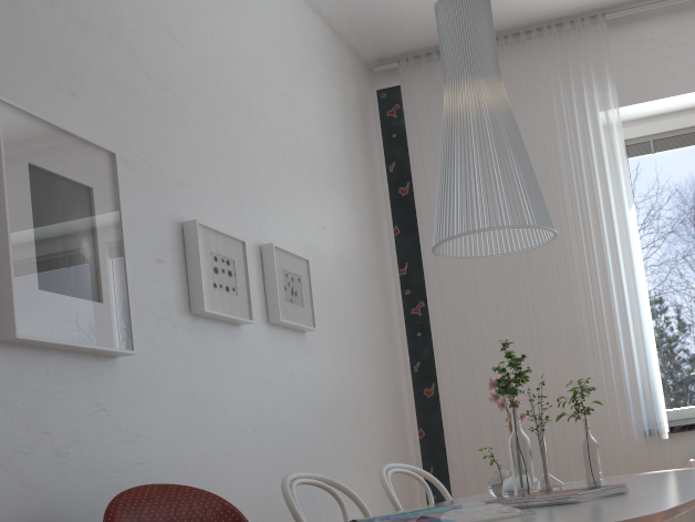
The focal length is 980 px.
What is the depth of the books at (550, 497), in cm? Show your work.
Edge pixels: (491, 501), (627, 486)
Physical span: about 29.4 cm
Span in the image = sqrt((627 - 491)^2 + (501 - 486)^2) = 137 px
Distance from the camera = focal length * physical span / span in the image = 980 * 29.4 / 137 = 210.3 cm
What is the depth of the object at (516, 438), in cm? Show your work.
Edge pixels: (495, 378), (509, 494)
Physical span: about 32.7 cm
Span in the image = sqrt((509 - 495)^2 + (494 - 378)^2) = 117 px
Distance from the camera = focal length * physical span / span in the image = 980 * 32.7 / 117 = 273.9 cm
